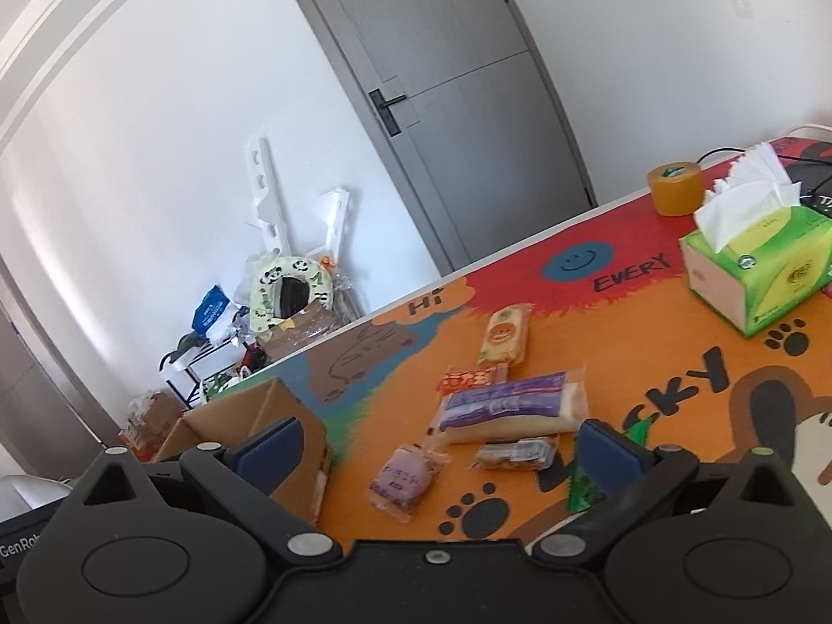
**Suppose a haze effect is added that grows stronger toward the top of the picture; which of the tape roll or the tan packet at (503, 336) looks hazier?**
the tape roll

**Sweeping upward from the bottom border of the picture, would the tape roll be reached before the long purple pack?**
no

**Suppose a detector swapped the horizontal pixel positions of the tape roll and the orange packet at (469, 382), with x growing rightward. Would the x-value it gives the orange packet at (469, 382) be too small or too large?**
too large

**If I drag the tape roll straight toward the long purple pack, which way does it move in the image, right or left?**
left

